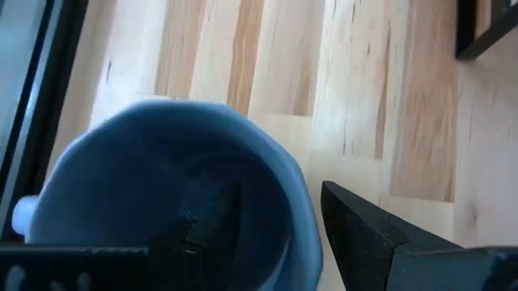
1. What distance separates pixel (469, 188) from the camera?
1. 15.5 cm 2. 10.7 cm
1
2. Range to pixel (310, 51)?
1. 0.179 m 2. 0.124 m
1
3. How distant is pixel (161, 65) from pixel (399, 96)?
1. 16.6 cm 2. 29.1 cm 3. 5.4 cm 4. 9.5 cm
1
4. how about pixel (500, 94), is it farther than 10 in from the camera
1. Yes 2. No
2
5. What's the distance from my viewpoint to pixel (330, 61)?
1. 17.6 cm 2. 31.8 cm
1
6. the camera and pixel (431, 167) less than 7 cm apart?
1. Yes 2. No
2
